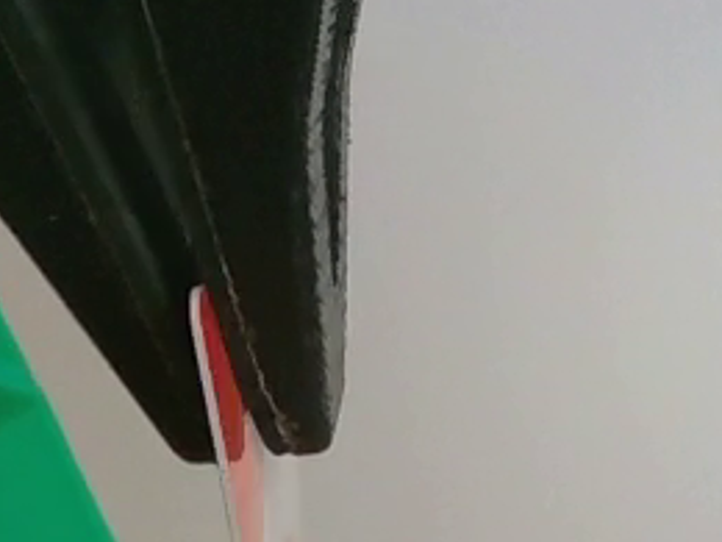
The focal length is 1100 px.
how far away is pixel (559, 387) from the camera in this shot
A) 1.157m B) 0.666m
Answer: B
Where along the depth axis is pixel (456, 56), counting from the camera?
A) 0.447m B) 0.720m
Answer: B
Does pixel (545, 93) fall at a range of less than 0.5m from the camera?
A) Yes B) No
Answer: B
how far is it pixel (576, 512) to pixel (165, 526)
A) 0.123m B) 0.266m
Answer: B
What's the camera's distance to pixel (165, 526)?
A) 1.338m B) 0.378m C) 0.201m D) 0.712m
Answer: D
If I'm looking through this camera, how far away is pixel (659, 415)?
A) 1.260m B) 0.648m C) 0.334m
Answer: B
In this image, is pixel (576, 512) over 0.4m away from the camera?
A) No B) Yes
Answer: B
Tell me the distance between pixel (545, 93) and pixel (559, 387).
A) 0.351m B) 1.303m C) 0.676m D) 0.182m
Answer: D
